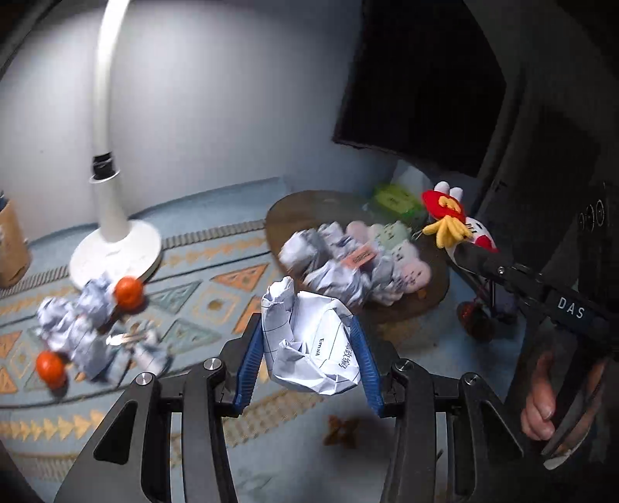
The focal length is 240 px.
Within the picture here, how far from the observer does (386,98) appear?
350 mm

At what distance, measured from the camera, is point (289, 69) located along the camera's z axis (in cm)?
32.9

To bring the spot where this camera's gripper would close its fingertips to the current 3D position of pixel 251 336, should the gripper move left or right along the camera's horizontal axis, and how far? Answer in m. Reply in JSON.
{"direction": "left", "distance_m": 0.024}

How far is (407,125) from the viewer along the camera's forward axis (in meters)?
0.421

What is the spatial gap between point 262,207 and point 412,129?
37.2 centimetres

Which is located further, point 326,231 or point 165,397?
point 326,231

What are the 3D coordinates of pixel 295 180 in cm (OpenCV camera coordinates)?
(-2.4, -17.4, 51.1)

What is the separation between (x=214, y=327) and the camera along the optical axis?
24.2 centimetres

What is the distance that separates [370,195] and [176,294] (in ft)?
1.902

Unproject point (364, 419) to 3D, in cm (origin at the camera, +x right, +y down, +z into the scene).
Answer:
(5.8, 16.2, 19.5)

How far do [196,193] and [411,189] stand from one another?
51.1cm

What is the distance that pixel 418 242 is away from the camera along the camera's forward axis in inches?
14.38

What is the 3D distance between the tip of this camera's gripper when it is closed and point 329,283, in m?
0.107

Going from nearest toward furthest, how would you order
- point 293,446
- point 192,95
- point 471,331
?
1. point 293,446
2. point 192,95
3. point 471,331

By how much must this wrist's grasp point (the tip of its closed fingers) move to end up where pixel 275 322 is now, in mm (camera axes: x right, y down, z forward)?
(-15, -4, -18)

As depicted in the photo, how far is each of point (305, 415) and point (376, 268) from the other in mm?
196

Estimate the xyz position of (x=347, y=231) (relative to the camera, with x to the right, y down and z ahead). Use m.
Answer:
(0.071, -0.046, 0.402)

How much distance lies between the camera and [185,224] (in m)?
0.363

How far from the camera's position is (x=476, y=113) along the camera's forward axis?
1.732 feet

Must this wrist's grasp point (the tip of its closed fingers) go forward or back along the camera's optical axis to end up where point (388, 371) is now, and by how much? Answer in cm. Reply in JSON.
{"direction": "back", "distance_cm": 5.5}

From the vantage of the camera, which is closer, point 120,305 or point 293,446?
point 293,446

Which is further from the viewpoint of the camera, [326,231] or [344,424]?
[326,231]

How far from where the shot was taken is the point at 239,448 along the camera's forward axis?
0.151m

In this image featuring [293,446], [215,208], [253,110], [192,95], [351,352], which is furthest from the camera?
[215,208]

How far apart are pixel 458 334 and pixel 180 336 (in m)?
0.391

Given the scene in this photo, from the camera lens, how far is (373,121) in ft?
1.228

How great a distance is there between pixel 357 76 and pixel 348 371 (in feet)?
1.330
